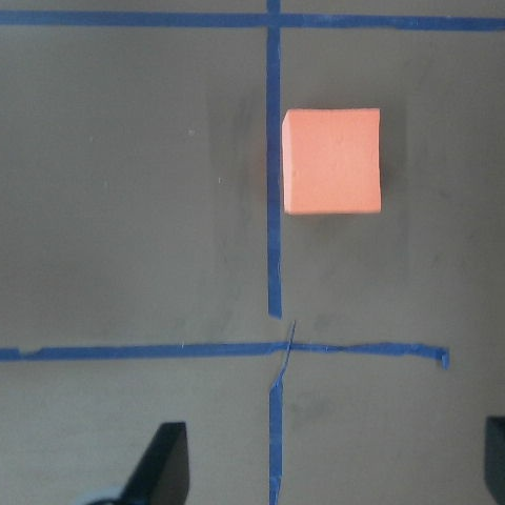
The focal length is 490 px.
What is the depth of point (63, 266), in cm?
35.6
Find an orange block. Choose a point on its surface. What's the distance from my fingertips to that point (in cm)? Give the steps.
Where the fingertips would meet: at (333, 430), depth: about 16.0 cm
Orange block: at (330, 146), depth: about 30.0 cm
Ahead = object depth - fingertip depth = 30.0 - 16.0 = 14.0 cm
Right of the fingertips: about 0.9 cm
Down from the fingertips: about -12.4 cm
Total distance = sqrt(ahead^2 + right^2 + down^2) = sqrt(14.0^2 + 0.9^2 + (-12.4)^2) = 18.7 cm
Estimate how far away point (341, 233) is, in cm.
36.7
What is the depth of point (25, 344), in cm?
35.9
